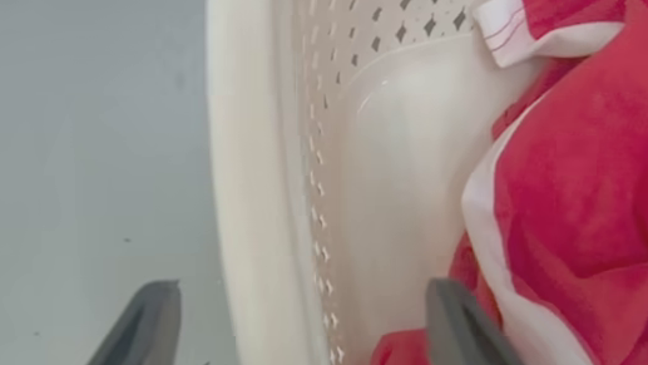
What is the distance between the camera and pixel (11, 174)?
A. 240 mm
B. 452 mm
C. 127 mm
A
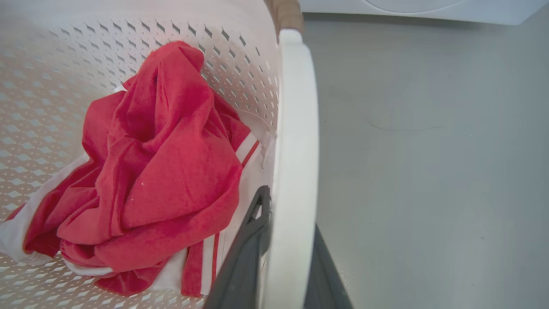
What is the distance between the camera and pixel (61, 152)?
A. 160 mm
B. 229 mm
B
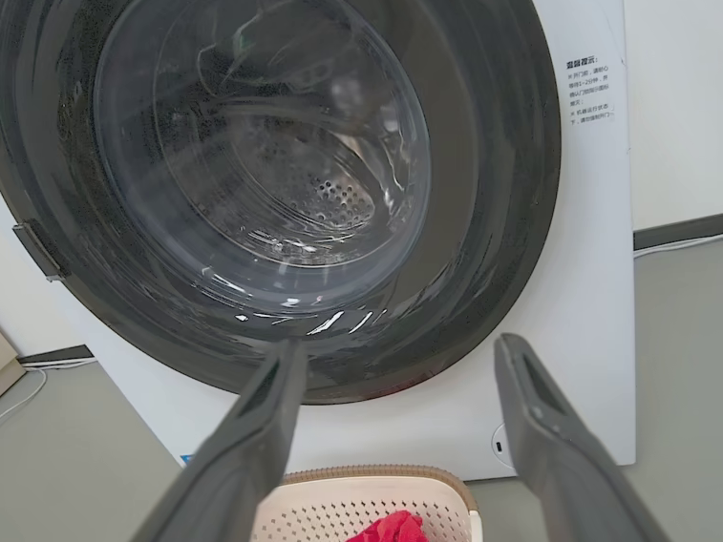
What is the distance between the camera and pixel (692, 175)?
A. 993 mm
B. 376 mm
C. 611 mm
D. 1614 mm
A
